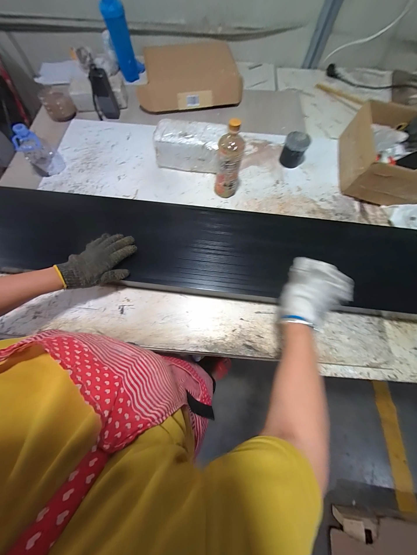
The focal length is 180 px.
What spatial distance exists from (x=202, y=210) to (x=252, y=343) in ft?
1.27

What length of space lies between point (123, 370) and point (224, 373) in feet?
3.65

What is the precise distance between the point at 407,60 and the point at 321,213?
1059 millimetres

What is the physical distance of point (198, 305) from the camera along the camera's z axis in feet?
1.57

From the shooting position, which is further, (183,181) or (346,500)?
(346,500)

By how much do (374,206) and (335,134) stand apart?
0.39m

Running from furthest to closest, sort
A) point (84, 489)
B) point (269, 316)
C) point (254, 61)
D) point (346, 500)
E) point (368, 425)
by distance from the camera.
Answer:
point (368, 425) → point (346, 500) → point (254, 61) → point (269, 316) → point (84, 489)

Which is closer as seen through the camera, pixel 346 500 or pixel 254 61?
pixel 254 61

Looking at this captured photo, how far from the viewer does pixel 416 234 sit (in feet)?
1.68

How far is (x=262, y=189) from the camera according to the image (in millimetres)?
628

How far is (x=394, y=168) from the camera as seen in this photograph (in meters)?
0.50

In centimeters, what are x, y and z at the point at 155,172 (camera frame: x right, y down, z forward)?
(-19.6, -38.7, 66.1)

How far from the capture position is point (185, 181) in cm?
64.2

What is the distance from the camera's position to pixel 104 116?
2.567 feet

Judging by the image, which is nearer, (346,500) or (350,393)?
(346,500)

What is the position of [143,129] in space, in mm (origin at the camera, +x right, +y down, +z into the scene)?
(-273, -620, 750)

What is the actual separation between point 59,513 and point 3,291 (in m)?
0.39

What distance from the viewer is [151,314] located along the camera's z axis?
0.47 metres

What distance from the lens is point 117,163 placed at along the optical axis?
0.68 metres

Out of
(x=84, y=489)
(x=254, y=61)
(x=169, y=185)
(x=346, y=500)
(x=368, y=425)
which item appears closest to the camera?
(x=84, y=489)

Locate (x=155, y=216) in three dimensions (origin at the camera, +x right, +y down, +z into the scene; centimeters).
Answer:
(-15.0, -17.5, 51.0)

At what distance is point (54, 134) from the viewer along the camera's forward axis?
82.4 cm

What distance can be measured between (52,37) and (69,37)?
0.462 ft
